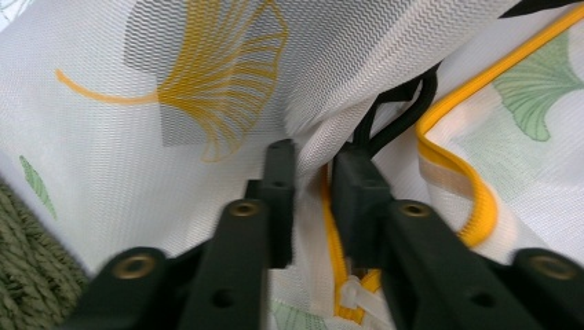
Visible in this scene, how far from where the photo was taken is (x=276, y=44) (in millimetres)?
94

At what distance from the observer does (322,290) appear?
0.334ft

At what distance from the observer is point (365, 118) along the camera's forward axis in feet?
0.344

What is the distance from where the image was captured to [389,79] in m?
0.078

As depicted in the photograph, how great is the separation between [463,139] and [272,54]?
84mm

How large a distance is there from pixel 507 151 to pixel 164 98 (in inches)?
5.22

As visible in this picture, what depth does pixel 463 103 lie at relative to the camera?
124mm

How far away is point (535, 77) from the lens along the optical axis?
0.121m

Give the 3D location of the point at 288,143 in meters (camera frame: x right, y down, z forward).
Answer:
(-0.001, -0.007, 0.102)

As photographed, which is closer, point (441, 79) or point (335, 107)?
point (335, 107)

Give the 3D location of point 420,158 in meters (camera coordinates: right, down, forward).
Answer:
(0.046, -0.002, 0.107)

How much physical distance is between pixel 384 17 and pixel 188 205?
3.59 inches

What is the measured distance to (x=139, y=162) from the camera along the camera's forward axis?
0.104m

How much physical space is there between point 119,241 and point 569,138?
17.7cm

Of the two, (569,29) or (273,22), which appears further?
(569,29)

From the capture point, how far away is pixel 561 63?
0.395ft
